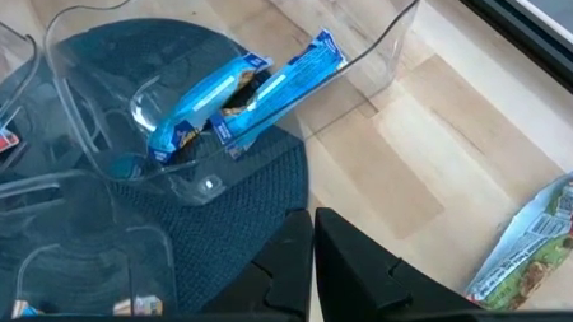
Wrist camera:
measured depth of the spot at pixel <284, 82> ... 35.0cm.
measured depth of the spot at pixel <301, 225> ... 9.3cm.
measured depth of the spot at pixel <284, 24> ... 40.7cm.
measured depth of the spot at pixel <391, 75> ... 36.6cm.
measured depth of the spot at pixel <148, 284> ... 33.5cm.
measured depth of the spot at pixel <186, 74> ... 40.3cm.
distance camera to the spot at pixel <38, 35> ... 46.5cm.
